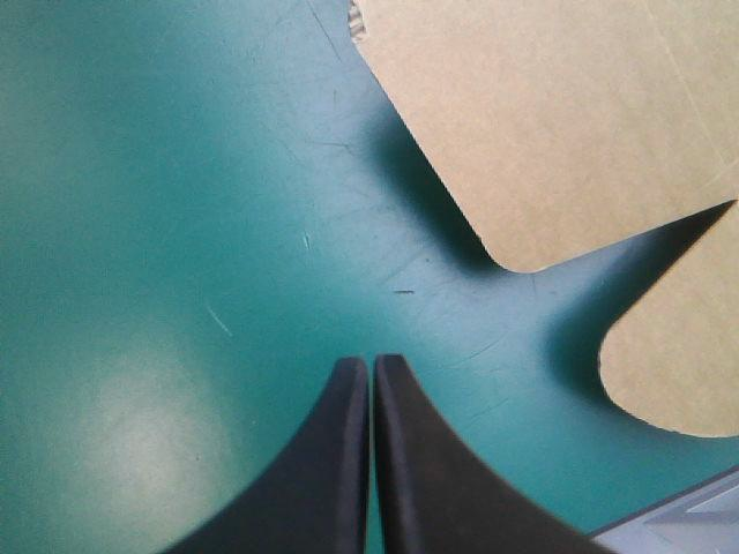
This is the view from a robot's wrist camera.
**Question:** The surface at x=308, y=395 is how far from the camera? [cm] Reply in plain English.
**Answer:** Its depth is about 25.5 centimetres.

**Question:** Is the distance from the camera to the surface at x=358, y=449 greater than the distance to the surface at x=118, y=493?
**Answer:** No.

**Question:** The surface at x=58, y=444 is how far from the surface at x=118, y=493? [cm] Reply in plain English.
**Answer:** ~3.4 centimetres

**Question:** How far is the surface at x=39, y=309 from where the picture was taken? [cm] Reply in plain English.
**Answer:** Looks like 25.6 centimetres.

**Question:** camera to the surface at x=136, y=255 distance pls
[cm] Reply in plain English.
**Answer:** I'd say 25.8 centimetres.

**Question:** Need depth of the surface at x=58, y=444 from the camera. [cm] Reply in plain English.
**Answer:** The camera is 25.1 centimetres from the surface at x=58, y=444.

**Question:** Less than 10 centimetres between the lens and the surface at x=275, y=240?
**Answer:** No.

